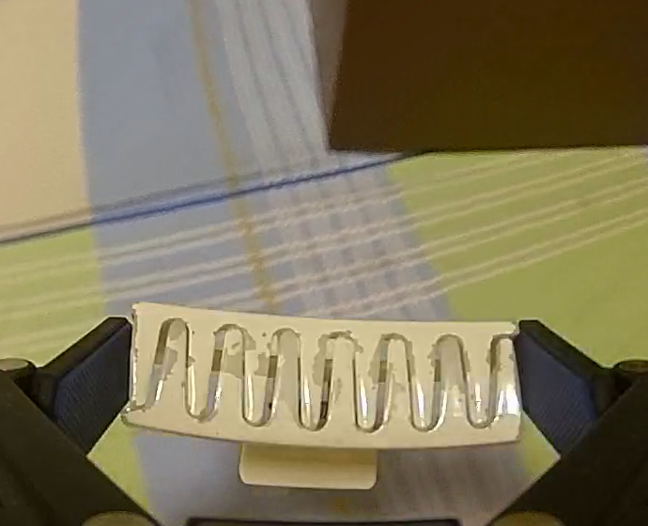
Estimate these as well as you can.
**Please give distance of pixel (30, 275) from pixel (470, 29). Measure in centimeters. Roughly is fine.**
About 22 cm apart.

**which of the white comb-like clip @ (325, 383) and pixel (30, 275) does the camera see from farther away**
That's pixel (30, 275).

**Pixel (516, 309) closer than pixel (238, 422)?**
no

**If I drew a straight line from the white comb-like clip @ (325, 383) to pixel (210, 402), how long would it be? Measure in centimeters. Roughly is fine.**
I get 2 cm.

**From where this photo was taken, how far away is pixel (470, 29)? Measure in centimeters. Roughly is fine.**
Pixel (470, 29) sits about 28 cm away.

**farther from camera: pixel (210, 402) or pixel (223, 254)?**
The farther one is pixel (223, 254).

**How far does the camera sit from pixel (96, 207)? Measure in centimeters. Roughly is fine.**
The camera is 32 cm from pixel (96, 207).

